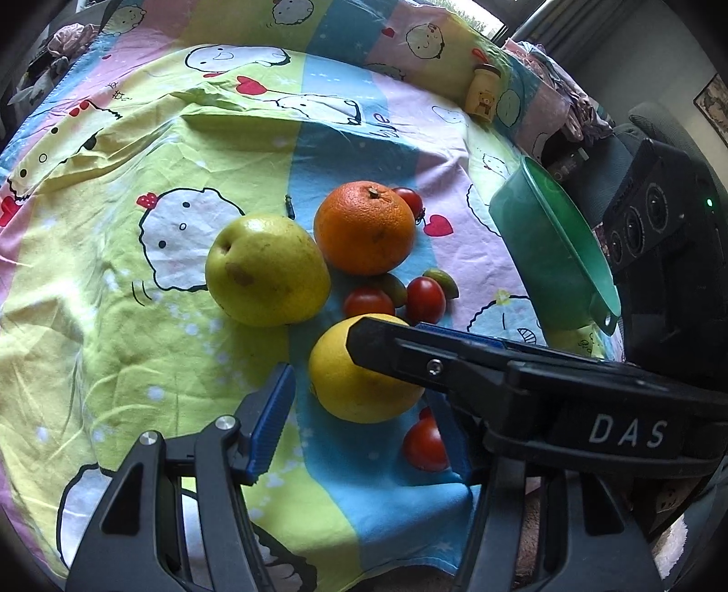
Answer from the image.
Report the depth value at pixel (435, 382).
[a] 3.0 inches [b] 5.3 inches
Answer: [a]
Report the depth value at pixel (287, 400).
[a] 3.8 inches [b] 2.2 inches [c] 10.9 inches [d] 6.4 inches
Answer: [a]
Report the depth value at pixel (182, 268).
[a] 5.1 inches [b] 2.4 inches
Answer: [a]
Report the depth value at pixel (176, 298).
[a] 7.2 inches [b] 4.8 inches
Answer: [b]
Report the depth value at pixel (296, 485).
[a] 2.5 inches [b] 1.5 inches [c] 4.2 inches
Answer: [c]
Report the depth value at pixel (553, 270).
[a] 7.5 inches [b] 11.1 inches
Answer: [a]
